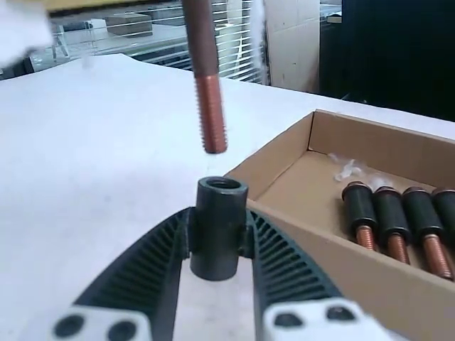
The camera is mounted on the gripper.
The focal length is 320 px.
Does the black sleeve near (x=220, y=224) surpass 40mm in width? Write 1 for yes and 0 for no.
0
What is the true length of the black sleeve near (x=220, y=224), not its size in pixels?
40mm
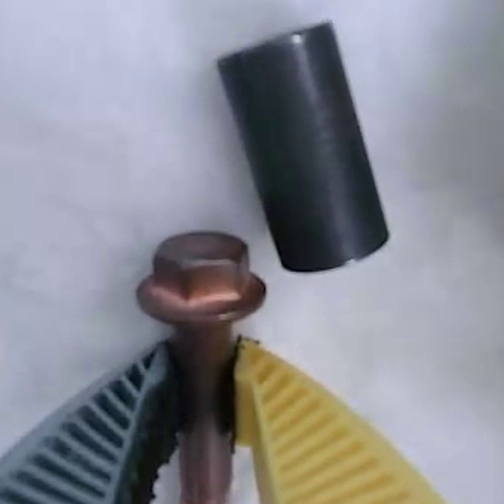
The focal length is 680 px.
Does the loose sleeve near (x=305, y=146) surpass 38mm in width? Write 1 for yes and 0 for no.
0
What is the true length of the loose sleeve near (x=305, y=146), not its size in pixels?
39mm
